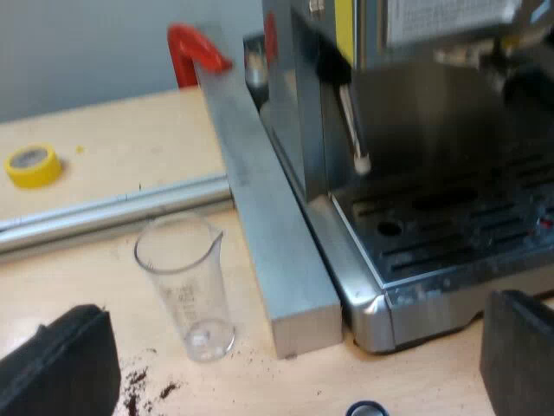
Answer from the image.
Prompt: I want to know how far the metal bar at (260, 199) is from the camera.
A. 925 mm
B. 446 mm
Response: B.

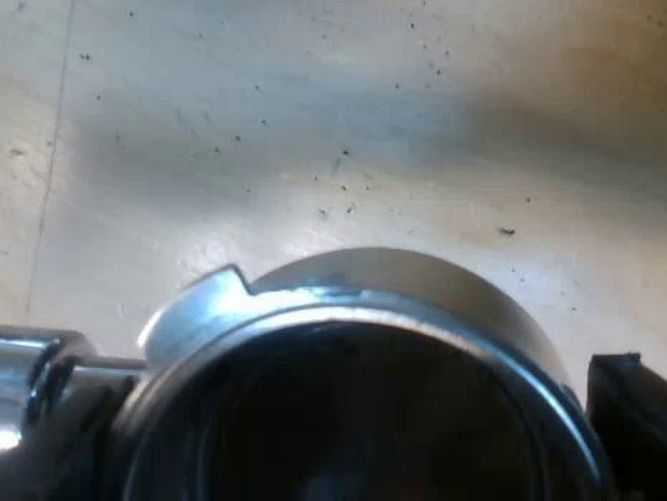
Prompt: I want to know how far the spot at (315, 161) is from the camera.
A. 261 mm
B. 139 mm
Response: A.

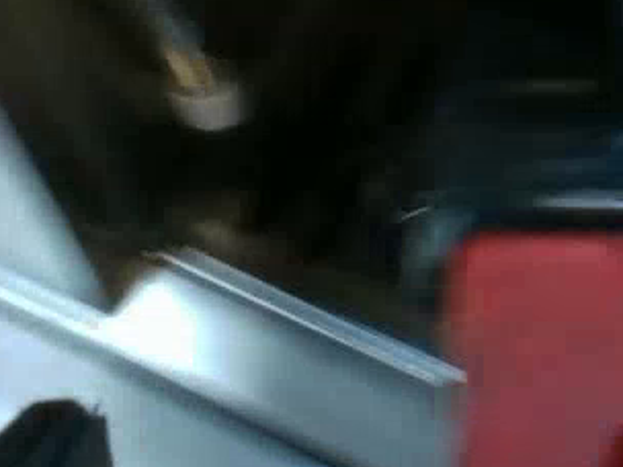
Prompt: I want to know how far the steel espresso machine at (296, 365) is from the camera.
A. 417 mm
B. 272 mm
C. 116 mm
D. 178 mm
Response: B.

